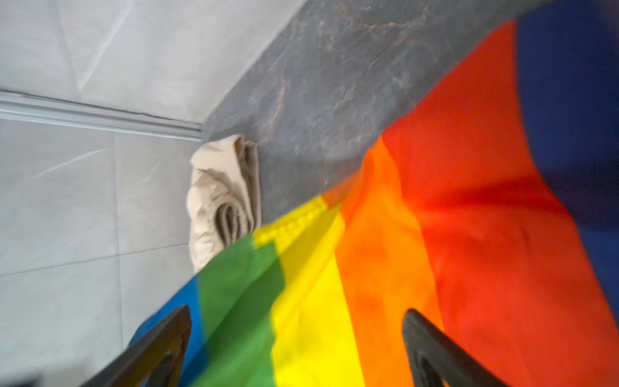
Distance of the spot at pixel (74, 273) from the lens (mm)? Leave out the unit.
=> 435
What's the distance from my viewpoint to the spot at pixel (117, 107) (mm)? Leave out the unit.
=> 474
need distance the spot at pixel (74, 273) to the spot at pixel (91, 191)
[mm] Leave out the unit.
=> 158
